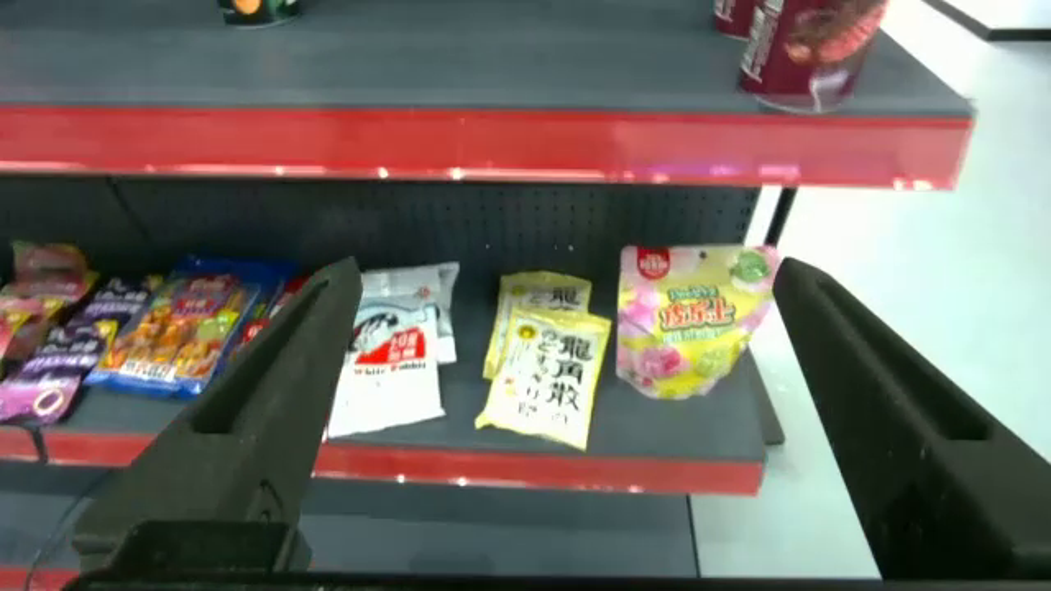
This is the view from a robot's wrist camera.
Operator: Edge to edge, how wide is the soft pink pouch?
Robot: About 16.3 centimetres
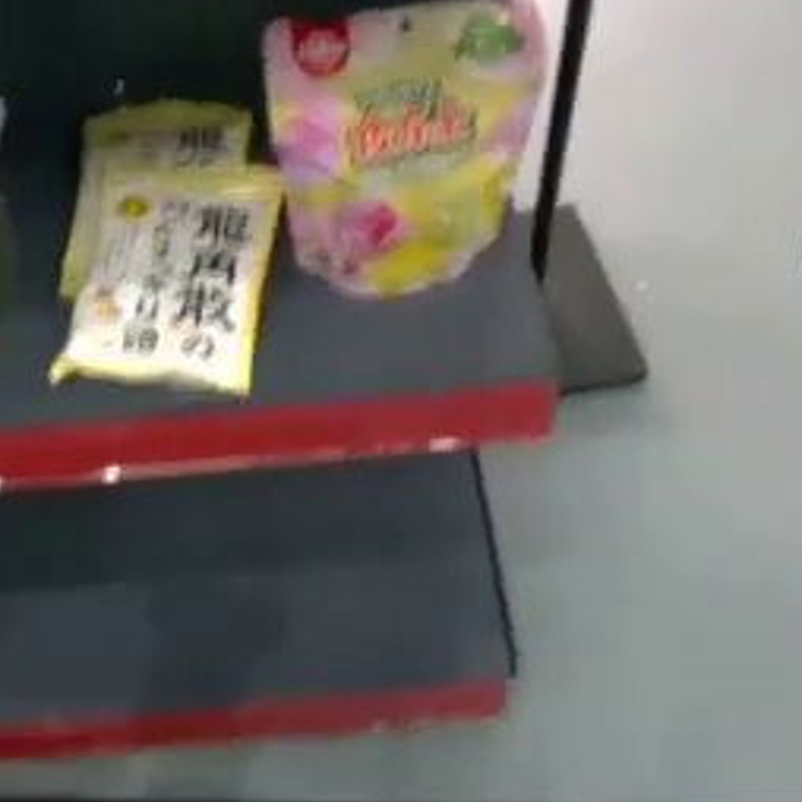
Operator: Edge to edge, how wide is the snack bags?
Robot: About 11.7 centimetres
